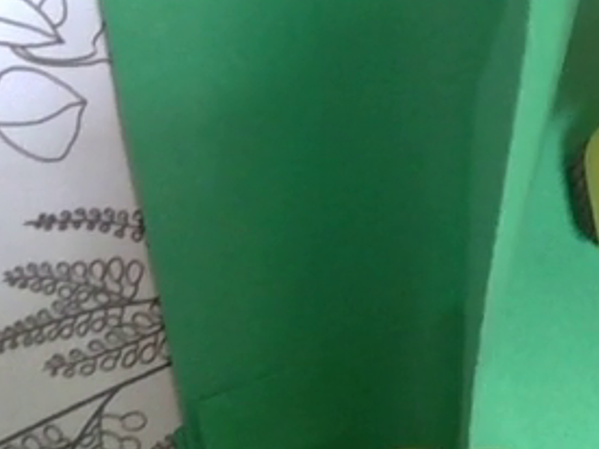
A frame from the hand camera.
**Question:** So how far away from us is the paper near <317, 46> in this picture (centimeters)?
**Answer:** 9.9 centimeters

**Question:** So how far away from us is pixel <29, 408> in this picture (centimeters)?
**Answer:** 8.5 centimeters

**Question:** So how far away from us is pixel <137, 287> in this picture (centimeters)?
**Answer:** 9.1 centimeters

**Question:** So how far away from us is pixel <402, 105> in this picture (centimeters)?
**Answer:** 10.2 centimeters

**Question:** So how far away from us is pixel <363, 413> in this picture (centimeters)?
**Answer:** 9.7 centimeters

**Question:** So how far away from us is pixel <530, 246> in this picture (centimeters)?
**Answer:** 11.1 centimeters

